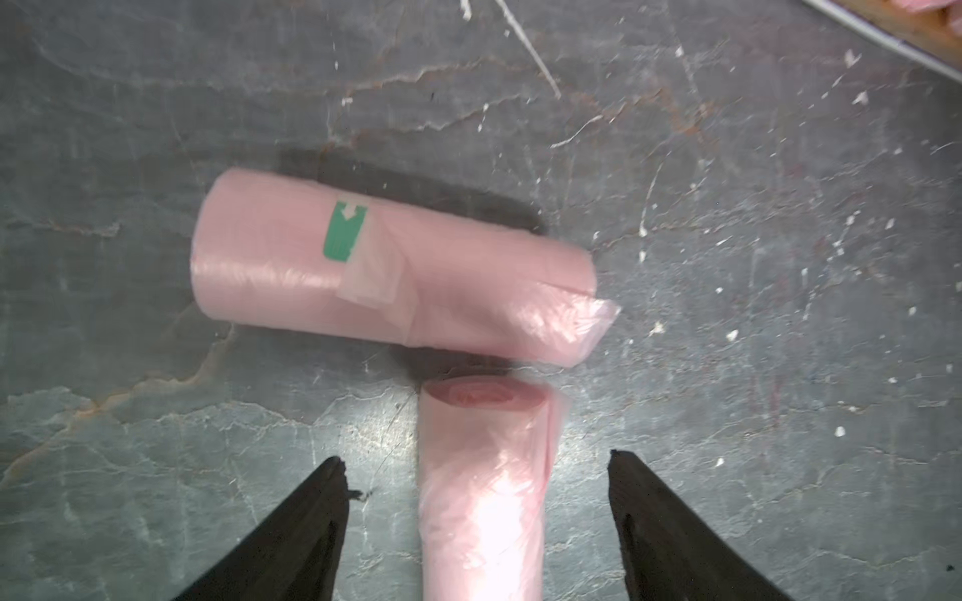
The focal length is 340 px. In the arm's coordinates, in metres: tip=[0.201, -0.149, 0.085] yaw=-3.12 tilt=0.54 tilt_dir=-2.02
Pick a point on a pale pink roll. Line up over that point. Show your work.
Pale pink roll: at (489, 420)
Spot straight below the gripper: (460, 437)
Error right in the picture ≈ 0.010 m
Error up in the picture ≈ 0.006 m
Picture right, in the arm's axes = (cos(yaw), sin(yaw)) = (cos(-3.12), sin(-3.12)) = (-1.000, -0.022)
Picture up, in the arm's axes = (-sin(yaw), cos(yaw)) = (0.022, -1.000)
Move = error right × picture right + error up × picture up = 0.010 × (-1.000, -0.022) + 0.006 × (0.022, -1.000) = (-0.010, -0.006) m
Target = tip + move = (0.201, -0.149) + (-0.010, -0.006) = (0.191, -0.155) m
Length of the move = √((-0.010)² + (-0.006)²) = 0.012 m
Lined up before moving (within 0.02 m)? 0.012 < 0.02, so yes
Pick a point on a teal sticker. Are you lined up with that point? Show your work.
Teal sticker: at (345, 224)
Spot straight below the gripper: (460, 437)
Error right in the picture ≈ -0.039 m
Error up in the picture ≈ 0.070 m
Picture right, in the arm's axes = (cos(yaw), sin(yaw)) = (cos(-3.12), sin(-3.12)) = (-1.000, -0.022)
Picture up, in the arm's axes = (-sin(yaw), cos(yaw)) = (0.022, -1.000)
Move = error right × picture right + error up × picture up = -0.039 × (-1.000, -0.022) + 0.070 × (0.022, -1.000) = (0.041, -0.069) m
Target = tip + move = (0.201, -0.149) + (0.041, -0.069) = (0.242, -0.218) m
Length of the move = √(0.041² + (-0.069)²) = 0.080 m
Lined up (within 0.02 m)? 0.080 ≥ 0.02, so no
